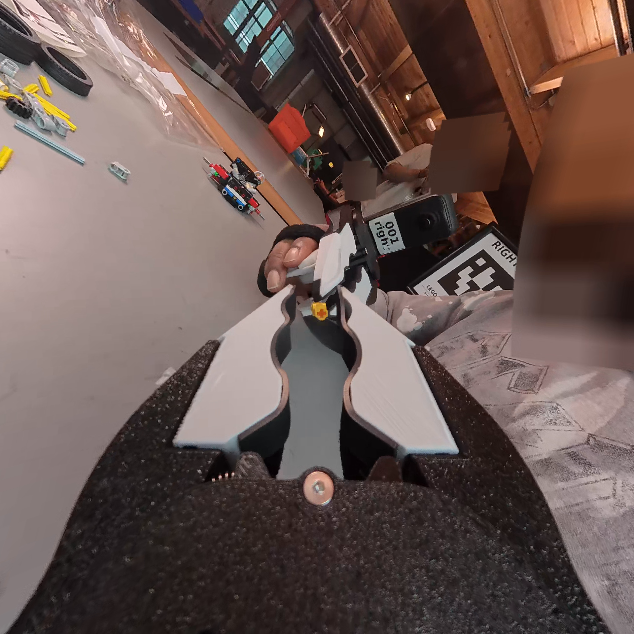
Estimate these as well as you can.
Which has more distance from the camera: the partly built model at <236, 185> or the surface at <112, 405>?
partly built model at <236, 185>

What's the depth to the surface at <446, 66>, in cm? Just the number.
335.9

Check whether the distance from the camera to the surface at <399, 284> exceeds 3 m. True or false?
False.

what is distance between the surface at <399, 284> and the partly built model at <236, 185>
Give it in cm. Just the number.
94.8

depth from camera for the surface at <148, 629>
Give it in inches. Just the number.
1.4

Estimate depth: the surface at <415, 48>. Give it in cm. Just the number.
348.3

